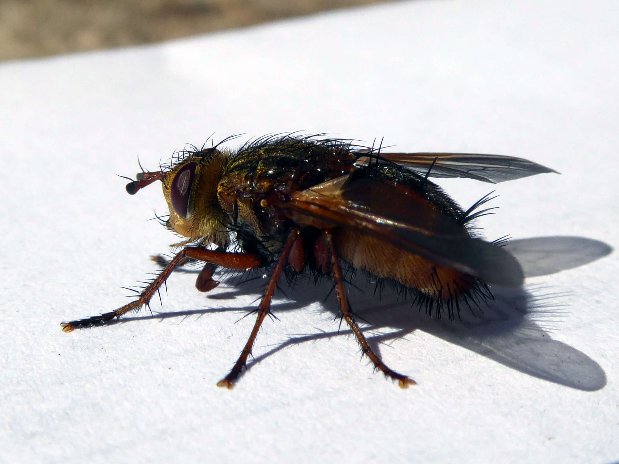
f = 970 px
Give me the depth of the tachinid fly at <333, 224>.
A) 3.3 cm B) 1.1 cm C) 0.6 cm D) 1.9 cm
A) 3.3 cm
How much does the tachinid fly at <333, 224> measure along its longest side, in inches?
0.6 in
